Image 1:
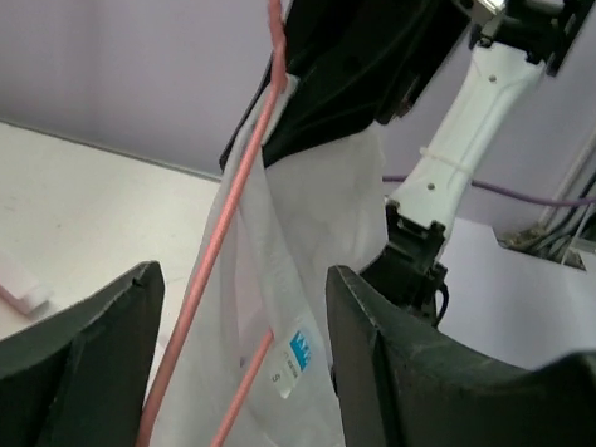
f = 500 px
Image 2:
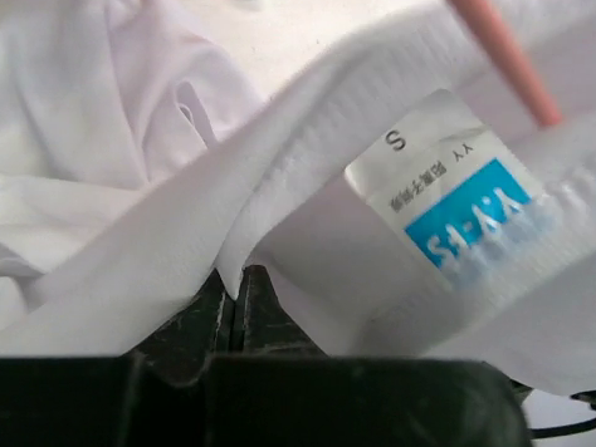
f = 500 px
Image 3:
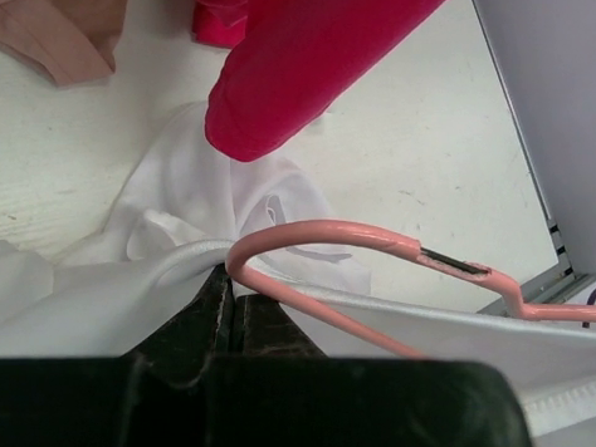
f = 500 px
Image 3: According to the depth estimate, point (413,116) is 52.8 centimetres from the camera.
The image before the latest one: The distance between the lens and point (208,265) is 11.9 centimetres.
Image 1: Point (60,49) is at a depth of 73.4 centimetres.
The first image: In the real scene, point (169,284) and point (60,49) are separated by 44.7 centimetres, point to point.
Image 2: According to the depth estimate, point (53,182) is 22.8 centimetres from the camera.
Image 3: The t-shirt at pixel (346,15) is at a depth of 19.5 centimetres.
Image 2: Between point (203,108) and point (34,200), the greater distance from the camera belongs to point (203,108).
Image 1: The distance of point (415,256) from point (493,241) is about 36.2 centimetres.
